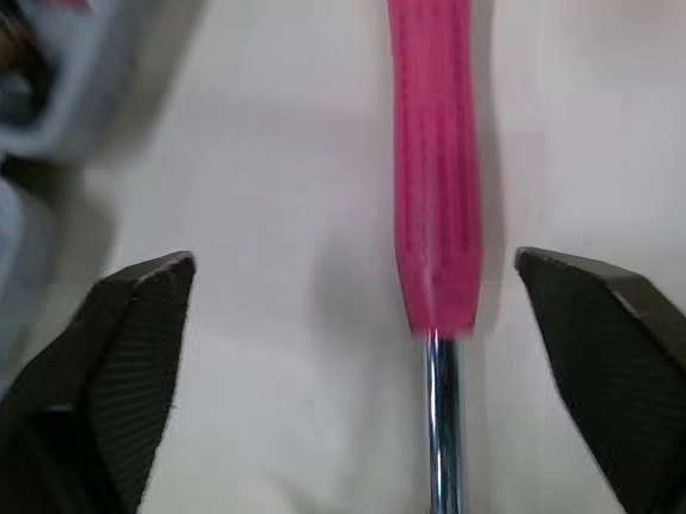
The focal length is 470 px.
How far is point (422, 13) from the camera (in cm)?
13.1
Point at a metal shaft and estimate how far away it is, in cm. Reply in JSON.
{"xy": [447, 484], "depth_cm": 11.2}
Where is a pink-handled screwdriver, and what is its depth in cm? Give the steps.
Location: (438, 232)
Opposite edges: (395, 239), (480, 235)
Apparent size = √((480 − 395)² + (239 − 235)²) = 85 px
Physical size ≈ 2.2 cm
Depth = focal length × physical size / apparent size = 470 × 2.2 / 85 = 12.2 cm
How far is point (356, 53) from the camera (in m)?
0.138
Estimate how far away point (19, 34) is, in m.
0.152
